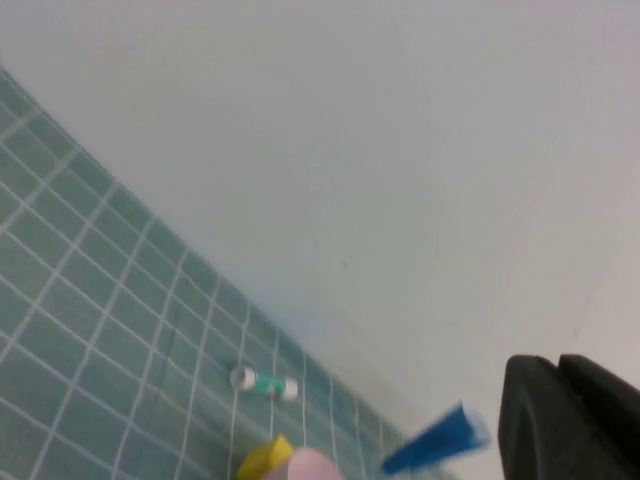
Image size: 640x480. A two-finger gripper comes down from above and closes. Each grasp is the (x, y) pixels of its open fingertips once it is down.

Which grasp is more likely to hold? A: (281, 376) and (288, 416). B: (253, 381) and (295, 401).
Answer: A

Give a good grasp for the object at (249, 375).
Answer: [[254, 367], [266, 412]]

